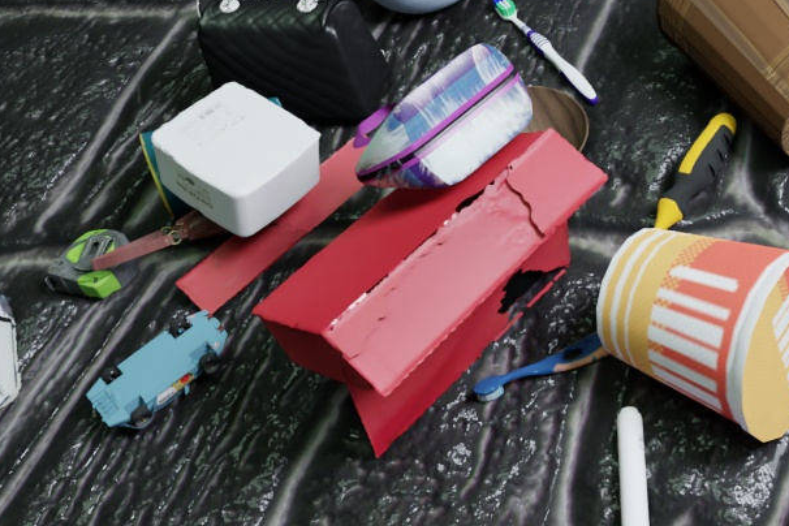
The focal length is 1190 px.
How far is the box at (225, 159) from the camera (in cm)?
97.4
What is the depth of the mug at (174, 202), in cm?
104.5
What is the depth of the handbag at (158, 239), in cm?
98.6
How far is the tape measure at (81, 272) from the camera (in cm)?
100.4
